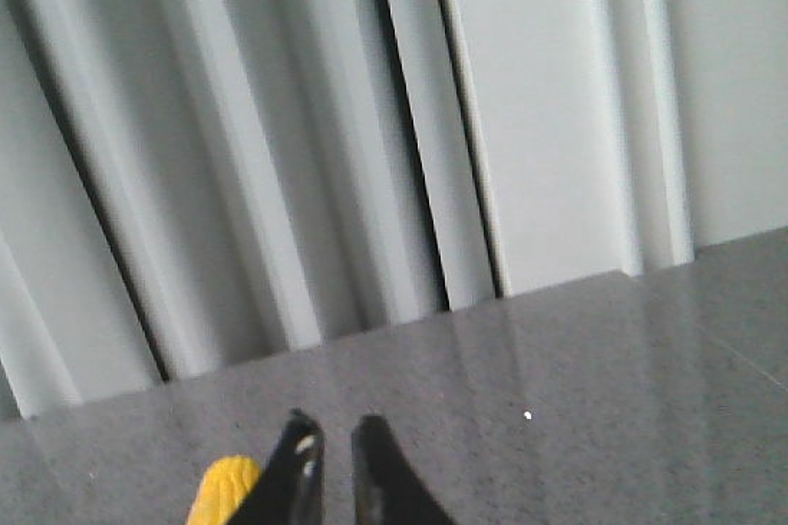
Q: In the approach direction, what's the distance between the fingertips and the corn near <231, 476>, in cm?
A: 28.8
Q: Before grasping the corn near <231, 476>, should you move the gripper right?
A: No
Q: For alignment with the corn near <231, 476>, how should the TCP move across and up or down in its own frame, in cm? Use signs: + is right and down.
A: (-6.4, 21.5)
